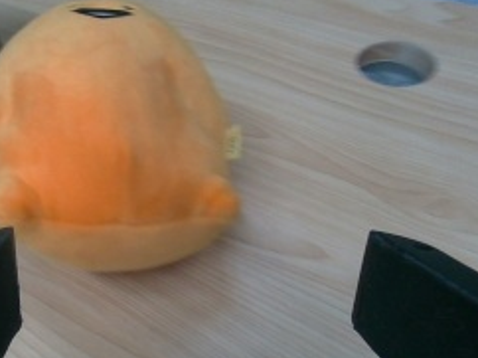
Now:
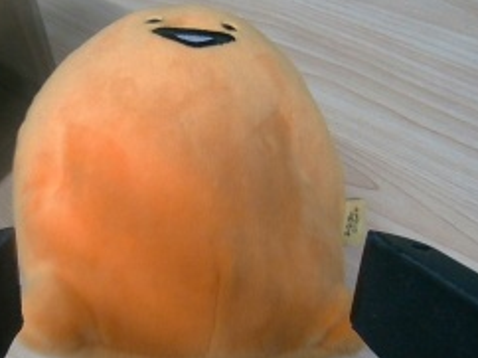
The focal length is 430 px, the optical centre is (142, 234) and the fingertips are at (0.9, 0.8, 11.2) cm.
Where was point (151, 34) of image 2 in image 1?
[71, 12]
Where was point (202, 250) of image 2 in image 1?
[108, 140]
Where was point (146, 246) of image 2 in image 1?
[70, 143]
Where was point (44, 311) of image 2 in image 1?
[3, 195]
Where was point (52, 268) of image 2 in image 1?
[6, 170]
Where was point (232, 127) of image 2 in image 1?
[127, 63]
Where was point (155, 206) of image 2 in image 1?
[75, 115]
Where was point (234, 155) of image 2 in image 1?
[128, 80]
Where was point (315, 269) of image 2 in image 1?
[195, 160]
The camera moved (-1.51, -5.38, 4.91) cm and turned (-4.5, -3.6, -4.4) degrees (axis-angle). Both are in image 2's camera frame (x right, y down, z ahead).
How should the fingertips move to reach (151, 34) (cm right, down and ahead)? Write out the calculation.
Same point in image 1: (71, 12)
Lens distortion: small
With the camera's turn undone = (71, 12) rotated by (4.5, 3.6, 4.4) degrees = (115, -35)
Parallax in y = -35 − 34 = -69 px
Pixels from centre = -35 − 234 = -269 px
Depth = (focal length × move down − pixels from centre × move ahead) ÷ parallax = (430 × (-5.38) − (-269) × 4.91) ÷ (-69) = (-2313.4 − (-1320.79)) ÷ (-69) = -992.61 ÷ (-69) = 14.4 cm
Right of the camera = (x − centre x) × depth ÷ focal length = (151 − 142) × 14.4 ÷ 430 = 0.3 cm
Down from the camera = (y − centre y) × depth ÷ focal length = (34 − 234) × 14.4 ÷ 430 = -6.7 cm
Offset = (right, down, depth) − fingertips = (0.3, -6.7, 14.4) − (0.9, 0.8, 11.2) = (-0.6, -7.5, 3.2) cm
Would closing now pinch that exact spot? no
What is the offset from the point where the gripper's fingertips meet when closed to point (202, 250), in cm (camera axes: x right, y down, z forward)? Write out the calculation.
Same point in image 1: (108, 140)
Lens distortion: small
With the camera's turn undone = (108, 140) rotated by (4.5, 3.6, 4.4) degrees = (143, 103)
Parallax in y = 103 − 250 = -147 px
Pixels from centre = 103 − 234 = -131 px
Depth = (focal length × move down − pixels from centre × move ahead) ÷ parallax = (430 × (-5.38) − (-131) × 4.91) ÷ (-147) = (-2313.4 − (-643.21)) ÷ (-147) = -1670.19 ÷ (-147) = 11.4 cm
Right of the camera = (x − centre x) × depth ÷ focal length = (202 − 142) × 11.4 ÷ 430 = 1.6 cm
Down from the camera = (y − centre y) × depth ÷ focal length = (250 − 234) × 11.4 ÷ 430 = 0.4 cm
Offset = (right, down, depth) − fingertips = (1.6, 0.4, 11.4) − (0.9, 0.8, 11.2) = (0.7, -0.4, 0.2) cm
Would closing now pinch that exact spot? yes
